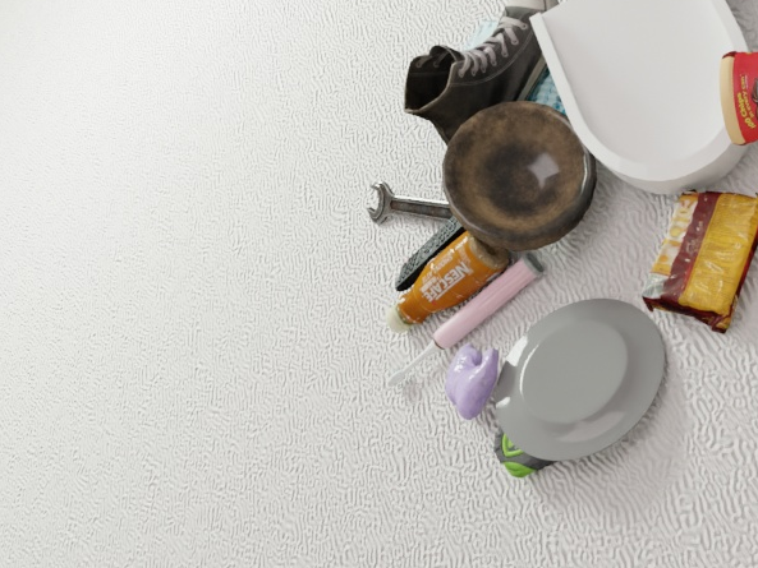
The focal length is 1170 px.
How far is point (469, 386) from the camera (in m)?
1.19
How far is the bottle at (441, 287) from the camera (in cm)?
129.7
